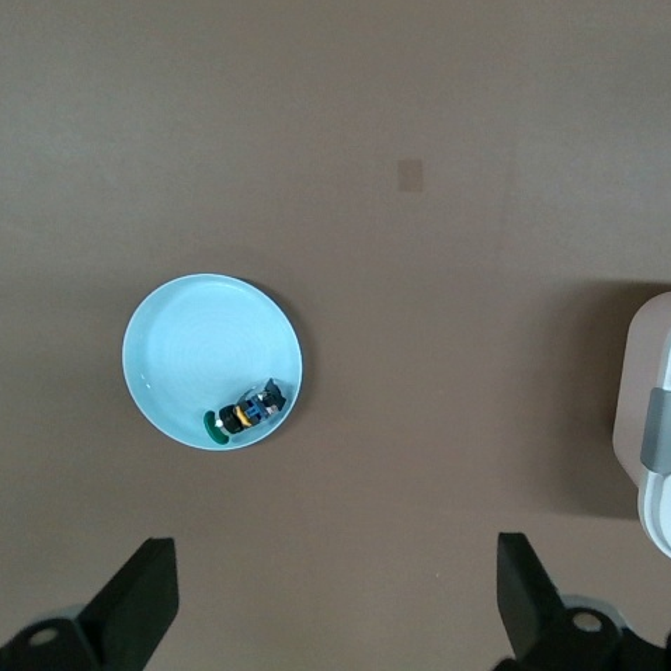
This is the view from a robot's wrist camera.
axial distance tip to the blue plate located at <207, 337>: 40.4 cm
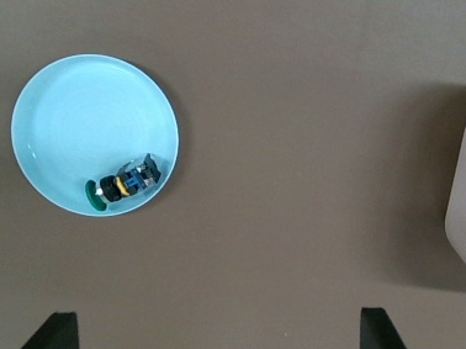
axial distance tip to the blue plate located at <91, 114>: 38.4 cm
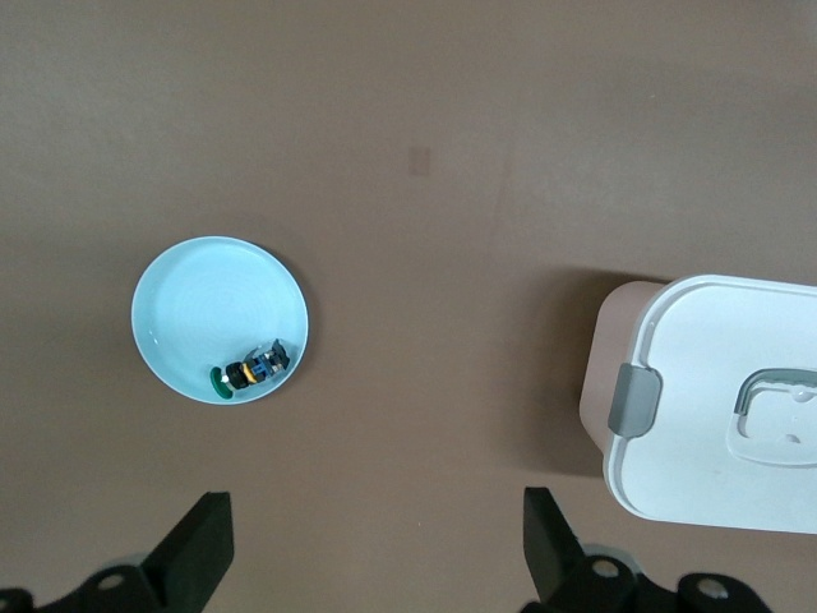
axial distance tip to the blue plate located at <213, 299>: 38.0 cm
